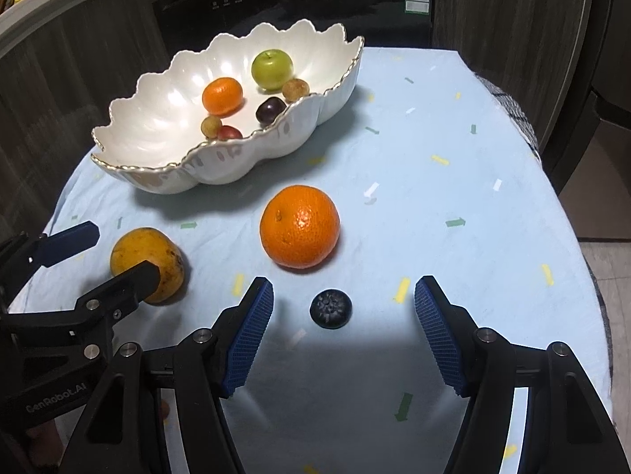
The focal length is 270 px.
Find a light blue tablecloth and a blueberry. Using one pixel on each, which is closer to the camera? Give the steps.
Light blue tablecloth: at (450, 258), depth ≈ 15.2 cm
Blueberry: at (331, 309), depth ≈ 13.1 cm
Depths: 13.1 < 15.2
Answer: blueberry
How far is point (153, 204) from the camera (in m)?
0.203
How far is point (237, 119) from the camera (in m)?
0.259
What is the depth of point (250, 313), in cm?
9.0
